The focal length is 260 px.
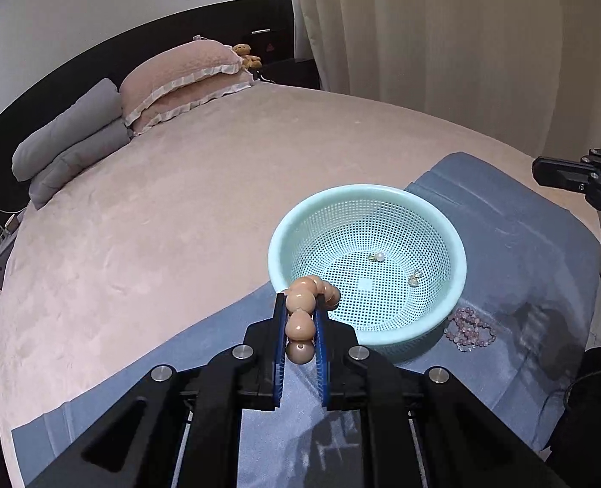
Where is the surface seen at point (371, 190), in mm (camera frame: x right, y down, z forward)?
(91, -68, 323)

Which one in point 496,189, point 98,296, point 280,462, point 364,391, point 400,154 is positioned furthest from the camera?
point 400,154

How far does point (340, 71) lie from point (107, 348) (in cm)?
168.4

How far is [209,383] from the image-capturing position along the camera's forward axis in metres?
0.064

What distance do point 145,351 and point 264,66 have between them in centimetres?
165.5

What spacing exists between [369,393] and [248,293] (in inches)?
11.08

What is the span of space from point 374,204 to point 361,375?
0.284 meters

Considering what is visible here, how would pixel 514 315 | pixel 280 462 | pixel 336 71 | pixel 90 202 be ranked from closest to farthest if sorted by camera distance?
pixel 280 462 < pixel 514 315 < pixel 90 202 < pixel 336 71

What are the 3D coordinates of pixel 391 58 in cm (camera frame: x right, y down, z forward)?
(47.3, -95.3, 104.6)

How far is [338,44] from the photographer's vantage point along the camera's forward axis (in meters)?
1.204

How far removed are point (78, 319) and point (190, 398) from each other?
17.49 inches

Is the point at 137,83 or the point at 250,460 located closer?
the point at 250,460

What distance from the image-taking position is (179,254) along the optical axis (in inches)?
15.47

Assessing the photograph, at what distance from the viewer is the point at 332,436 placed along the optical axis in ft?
0.667

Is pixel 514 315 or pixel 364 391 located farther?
pixel 514 315

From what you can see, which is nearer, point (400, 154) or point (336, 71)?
point (400, 154)

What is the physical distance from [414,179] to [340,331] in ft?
1.412

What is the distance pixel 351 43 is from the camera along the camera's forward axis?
1141 mm

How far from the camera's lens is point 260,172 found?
0.527 m

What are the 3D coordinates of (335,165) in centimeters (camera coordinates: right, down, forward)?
(7.0, -15.7, 50.8)

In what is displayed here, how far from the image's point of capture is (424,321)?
199 mm

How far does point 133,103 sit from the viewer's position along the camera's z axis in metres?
0.911

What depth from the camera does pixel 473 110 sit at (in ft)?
2.830
